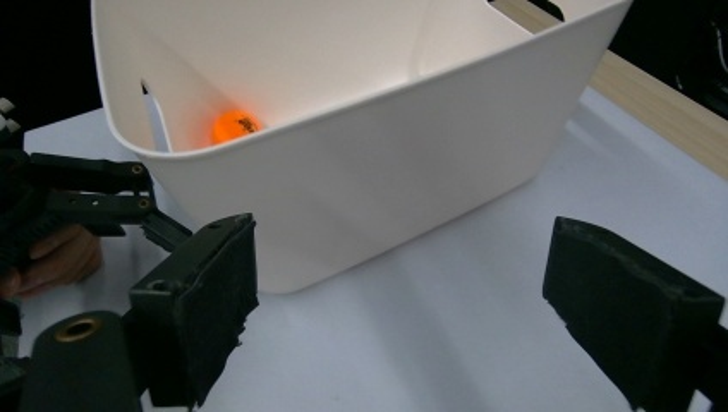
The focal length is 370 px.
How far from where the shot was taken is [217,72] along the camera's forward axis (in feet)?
0.942

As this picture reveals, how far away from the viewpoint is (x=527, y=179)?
0.281m

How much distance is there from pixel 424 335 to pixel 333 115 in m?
0.157

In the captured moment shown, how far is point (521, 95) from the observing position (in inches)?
7.33

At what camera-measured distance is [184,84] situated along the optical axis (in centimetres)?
27.1

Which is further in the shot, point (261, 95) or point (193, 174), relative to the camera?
point (261, 95)

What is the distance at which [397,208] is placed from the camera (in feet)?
0.715

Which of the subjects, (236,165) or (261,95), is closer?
(236,165)

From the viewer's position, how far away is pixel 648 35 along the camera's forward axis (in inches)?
42.26

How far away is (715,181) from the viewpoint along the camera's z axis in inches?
11.29

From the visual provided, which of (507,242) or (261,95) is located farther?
(261,95)

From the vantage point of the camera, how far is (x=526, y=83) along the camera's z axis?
0.589ft

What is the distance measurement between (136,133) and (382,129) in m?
0.104

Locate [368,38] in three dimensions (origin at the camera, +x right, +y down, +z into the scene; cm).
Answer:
(0.4, -14.7, 32.7)

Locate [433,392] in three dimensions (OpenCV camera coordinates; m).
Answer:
(0.040, 0.108, 0.214)

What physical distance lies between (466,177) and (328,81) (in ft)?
0.571

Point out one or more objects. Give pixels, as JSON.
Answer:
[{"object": "orange ball", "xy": [234, 129]}]

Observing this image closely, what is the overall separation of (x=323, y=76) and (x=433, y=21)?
0.110m
